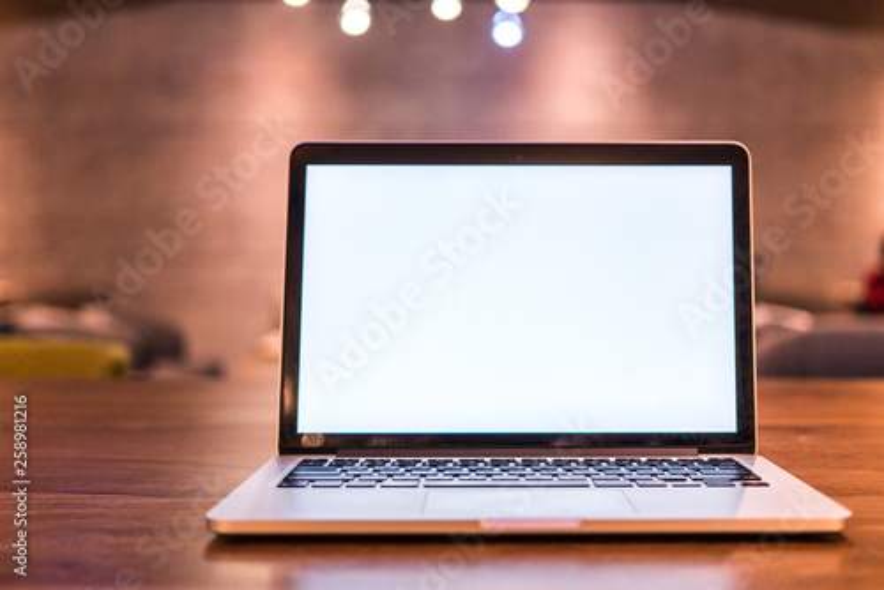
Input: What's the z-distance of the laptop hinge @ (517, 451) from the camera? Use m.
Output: 0.662 meters.
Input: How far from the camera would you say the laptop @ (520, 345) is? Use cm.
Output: 67.8 centimeters.
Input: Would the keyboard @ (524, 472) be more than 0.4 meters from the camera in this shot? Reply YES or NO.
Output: YES.
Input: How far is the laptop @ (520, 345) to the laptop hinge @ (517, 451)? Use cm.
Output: 7.0 centimeters.
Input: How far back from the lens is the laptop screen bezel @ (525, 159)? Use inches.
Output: 27.4 inches.
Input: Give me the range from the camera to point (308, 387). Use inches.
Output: 26.4 inches.
